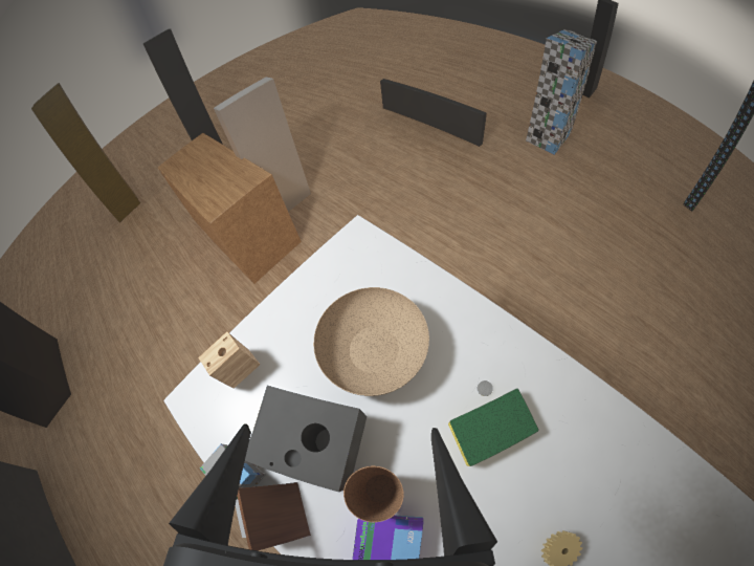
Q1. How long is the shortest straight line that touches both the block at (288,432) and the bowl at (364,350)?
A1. 2 cm

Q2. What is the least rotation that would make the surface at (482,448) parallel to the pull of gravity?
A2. 90 deg

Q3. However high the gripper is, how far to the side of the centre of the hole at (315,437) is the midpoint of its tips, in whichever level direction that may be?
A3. 9 cm

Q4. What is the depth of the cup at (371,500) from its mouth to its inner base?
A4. 9 cm

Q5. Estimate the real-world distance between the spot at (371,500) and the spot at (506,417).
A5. 22 cm

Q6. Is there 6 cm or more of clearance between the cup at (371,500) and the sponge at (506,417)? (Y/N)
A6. Y

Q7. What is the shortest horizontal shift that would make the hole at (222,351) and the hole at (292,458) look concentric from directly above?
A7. 19 cm

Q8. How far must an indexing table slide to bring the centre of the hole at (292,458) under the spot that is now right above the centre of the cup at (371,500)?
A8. 11 cm

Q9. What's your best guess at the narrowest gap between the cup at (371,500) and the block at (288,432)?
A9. 1 cm

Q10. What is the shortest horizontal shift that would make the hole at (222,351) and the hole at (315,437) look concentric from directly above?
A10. 19 cm

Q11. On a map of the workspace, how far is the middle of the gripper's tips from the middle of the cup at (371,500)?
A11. 5 cm

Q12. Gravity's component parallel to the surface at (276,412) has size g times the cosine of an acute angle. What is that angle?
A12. 90 deg

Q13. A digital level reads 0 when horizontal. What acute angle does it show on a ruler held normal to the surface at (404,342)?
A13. 59 deg

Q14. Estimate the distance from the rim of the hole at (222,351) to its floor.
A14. 1 cm

